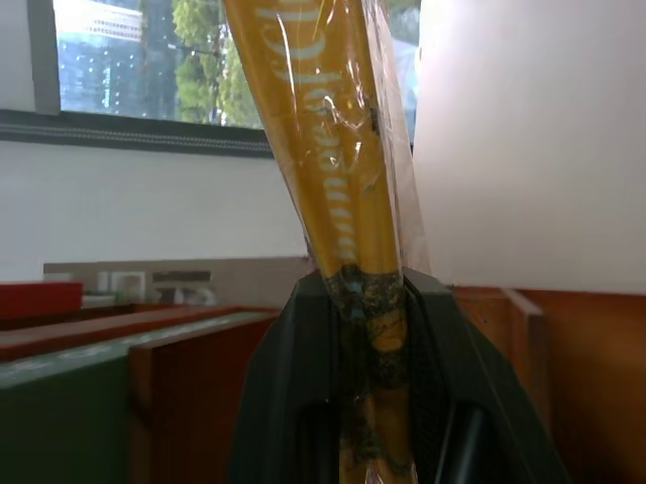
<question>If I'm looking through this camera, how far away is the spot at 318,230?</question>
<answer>7.2 centimetres</answer>
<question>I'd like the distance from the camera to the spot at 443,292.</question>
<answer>7.6 centimetres</answer>
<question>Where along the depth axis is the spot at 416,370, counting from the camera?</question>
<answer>7.2 centimetres</answer>
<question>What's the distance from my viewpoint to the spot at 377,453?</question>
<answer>7.7 centimetres</answer>
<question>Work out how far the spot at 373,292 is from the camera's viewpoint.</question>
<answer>7.3 centimetres</answer>
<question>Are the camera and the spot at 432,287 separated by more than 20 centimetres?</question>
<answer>no</answer>
